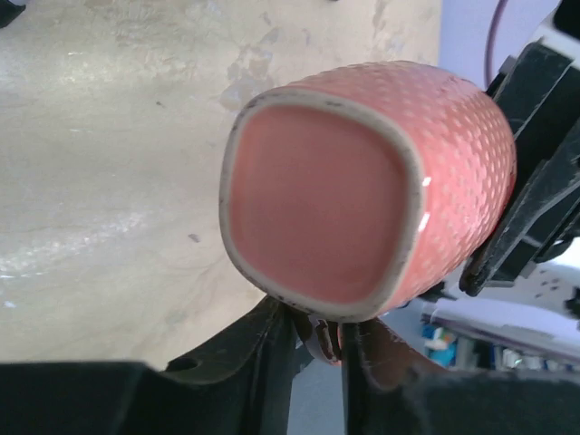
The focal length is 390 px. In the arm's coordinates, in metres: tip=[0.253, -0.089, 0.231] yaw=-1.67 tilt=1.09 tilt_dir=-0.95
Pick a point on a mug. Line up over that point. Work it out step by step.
Mug: at (368, 174)
Where the gripper would land: (59, 214)
Error right in the picture ≈ -0.039 m, after correcting for the viewing angle (in raw pixels, the point is right of the landing spot)
Error up in the picture ≈ 0.047 m
Picture right, in the arm's axes = (cos(yaw), sin(yaw)) = (cos(-1.67), sin(-1.67)) = (-0.099, -0.995)
Picture up, in the arm's axes = (-sin(yaw), cos(yaw)) = (0.995, -0.099)
Move = error right * picture right + error up * picture up = -0.039 * (-0.099, -0.995) + 0.047 * (0.995, -0.099) = (0.051, 0.034) m
New position = tip + move = (0.253, -0.089) + (0.051, 0.034) = (0.304, -0.055) m
Length of the move = sqrt(0.051^2 + 0.034^2) = 0.061 m
Already lined up (within 0.02 m)? 0.061 >= 0.02, so no
